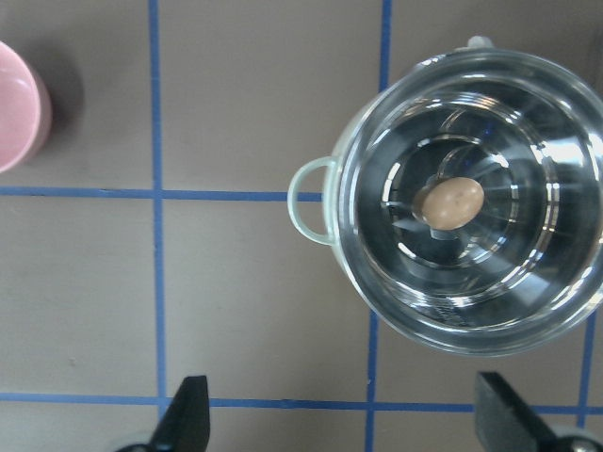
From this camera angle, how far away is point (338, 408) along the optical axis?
0.512 m

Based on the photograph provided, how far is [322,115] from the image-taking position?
0.474 metres

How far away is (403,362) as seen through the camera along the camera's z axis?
504mm

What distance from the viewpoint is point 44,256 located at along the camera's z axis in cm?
49.6

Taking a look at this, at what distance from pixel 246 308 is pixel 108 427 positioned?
0.224 metres

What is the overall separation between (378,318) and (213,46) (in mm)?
352

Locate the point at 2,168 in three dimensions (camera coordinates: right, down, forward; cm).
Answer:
(-28.7, -5.4, 41.1)

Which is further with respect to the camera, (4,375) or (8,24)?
(4,375)

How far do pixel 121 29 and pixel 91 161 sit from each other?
14.5 centimetres

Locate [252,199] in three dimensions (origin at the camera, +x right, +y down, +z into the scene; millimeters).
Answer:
(-59, -29, 485)

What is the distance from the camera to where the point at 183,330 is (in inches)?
19.84

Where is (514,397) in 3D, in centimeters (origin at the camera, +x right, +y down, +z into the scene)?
(6.0, 5.0, 12.5)

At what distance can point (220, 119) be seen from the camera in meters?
0.476

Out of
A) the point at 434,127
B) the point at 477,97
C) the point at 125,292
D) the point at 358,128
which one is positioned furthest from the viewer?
the point at 125,292

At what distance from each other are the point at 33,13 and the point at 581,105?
21.51 inches

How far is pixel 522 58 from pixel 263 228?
295 mm

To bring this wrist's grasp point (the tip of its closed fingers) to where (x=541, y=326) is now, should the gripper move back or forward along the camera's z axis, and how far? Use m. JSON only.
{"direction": "forward", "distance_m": 0.225}

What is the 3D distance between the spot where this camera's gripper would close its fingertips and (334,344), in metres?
0.352

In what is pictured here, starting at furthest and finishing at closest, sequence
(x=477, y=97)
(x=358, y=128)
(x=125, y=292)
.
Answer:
(x=125, y=292)
(x=477, y=97)
(x=358, y=128)

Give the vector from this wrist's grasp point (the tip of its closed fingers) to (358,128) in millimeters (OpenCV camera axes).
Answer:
(32, -139, 203)

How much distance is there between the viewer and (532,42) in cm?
46.2

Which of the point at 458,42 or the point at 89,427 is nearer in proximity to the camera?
the point at 458,42

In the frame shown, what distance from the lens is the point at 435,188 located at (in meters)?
0.425

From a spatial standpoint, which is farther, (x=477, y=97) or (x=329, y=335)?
(x=329, y=335)

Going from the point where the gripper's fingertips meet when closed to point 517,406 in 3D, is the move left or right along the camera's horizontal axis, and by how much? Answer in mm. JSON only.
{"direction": "right", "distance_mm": 47}

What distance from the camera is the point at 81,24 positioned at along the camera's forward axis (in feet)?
1.527

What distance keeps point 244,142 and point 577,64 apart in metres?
0.366
